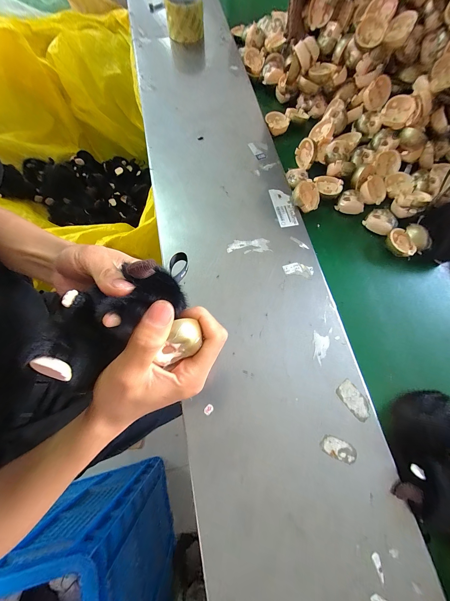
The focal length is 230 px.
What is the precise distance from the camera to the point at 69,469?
0.660 ft

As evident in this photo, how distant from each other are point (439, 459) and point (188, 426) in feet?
0.959

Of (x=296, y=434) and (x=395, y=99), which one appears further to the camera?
(x=395, y=99)

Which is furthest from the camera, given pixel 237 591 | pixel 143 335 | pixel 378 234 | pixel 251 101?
pixel 251 101

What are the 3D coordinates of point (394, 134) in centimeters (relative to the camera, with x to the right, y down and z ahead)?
(31.7, -31.0, 42.2)

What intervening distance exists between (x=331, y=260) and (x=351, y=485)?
0.311 m

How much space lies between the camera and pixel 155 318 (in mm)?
157

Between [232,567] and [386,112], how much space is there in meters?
0.716

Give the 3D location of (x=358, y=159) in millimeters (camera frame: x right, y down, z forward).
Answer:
(248, -262, 421)

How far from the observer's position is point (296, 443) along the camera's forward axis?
0.897 ft

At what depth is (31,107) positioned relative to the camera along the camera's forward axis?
0.685 meters

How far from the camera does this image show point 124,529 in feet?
1.680

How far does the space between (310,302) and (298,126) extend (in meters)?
0.389

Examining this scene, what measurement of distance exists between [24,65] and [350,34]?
81.9 centimetres

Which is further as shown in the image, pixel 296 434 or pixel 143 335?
pixel 296 434

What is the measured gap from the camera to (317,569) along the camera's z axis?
0.236 meters

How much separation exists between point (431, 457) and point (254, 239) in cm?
35.4

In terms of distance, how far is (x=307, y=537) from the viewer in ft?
0.805

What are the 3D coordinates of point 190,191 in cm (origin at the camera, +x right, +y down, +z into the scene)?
(-6.0, -19.2, 39.9)

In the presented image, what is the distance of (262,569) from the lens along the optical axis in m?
0.235

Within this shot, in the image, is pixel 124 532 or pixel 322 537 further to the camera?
pixel 124 532

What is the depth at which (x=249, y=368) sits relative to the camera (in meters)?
0.300

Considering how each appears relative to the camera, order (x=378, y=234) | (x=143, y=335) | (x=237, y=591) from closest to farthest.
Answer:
(x=143, y=335) < (x=237, y=591) < (x=378, y=234)
